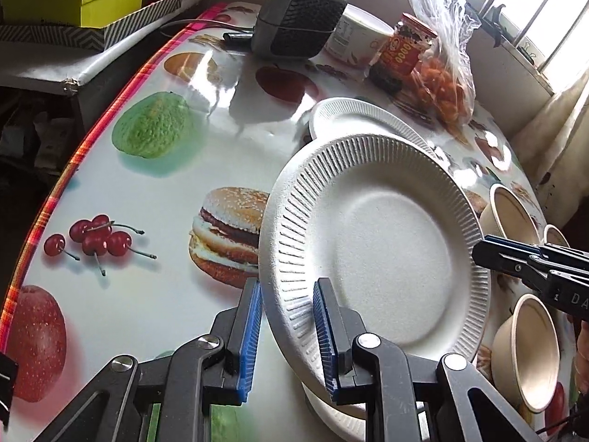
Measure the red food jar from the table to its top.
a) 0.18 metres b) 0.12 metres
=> b
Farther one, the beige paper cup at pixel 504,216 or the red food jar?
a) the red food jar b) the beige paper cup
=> a
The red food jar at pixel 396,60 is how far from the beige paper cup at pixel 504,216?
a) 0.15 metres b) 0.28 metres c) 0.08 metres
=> b
